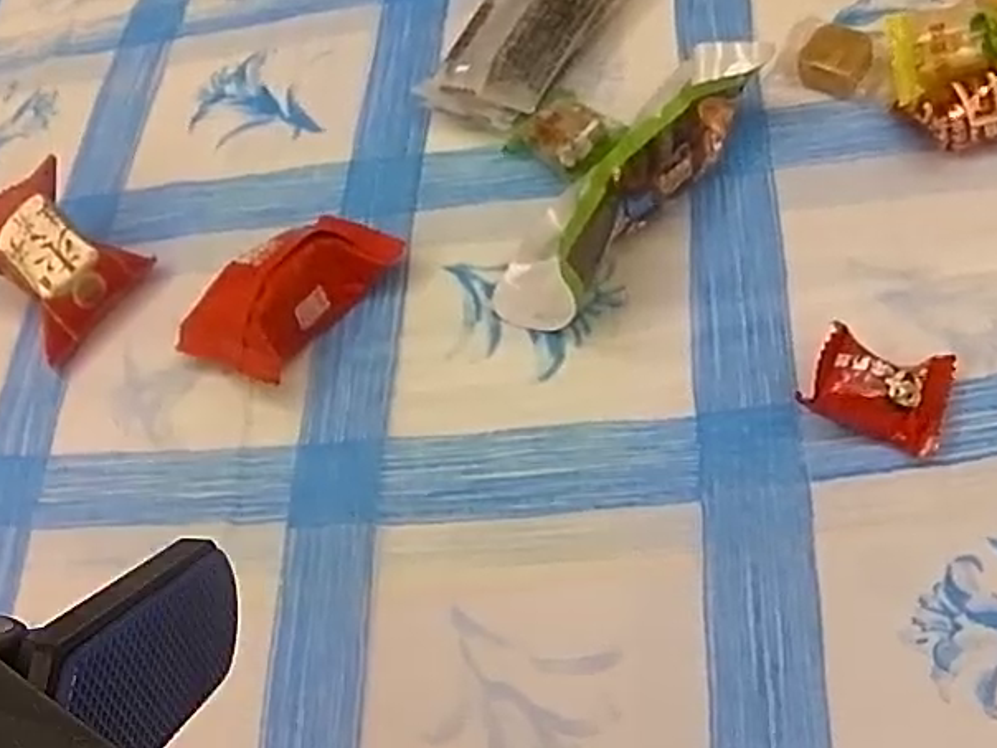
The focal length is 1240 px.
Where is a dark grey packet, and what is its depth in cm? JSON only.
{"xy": [537, 28], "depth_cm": 41.9}
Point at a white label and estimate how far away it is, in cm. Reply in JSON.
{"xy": [47, 256], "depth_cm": 38.3}
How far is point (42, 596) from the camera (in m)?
0.335
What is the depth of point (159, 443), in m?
0.363
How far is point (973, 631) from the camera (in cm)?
28.6
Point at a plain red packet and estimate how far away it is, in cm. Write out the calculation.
Position in the image: (289, 298)
Opposite edges: (211, 365), (354, 222)
Size in the image = sqrt((354 - 211)^2 + (365 - 222)^2) = 202 px
Real size: about 6.3 cm
Depth = focal length * real size / size in the image = 1240 * 6.3 / 202 = 38.7 cm
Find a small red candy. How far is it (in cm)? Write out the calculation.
Position in the image: (880, 383)
Opposite edges: (812, 373), (947, 410)
Size in the image = sqrt((947 - 812)^2 + (410 - 373)^2) = 140 px
Real size: about 3.8 cm
Depth = focal length * real size / size in the image = 1240 * 3.8 / 140 = 33.7 cm
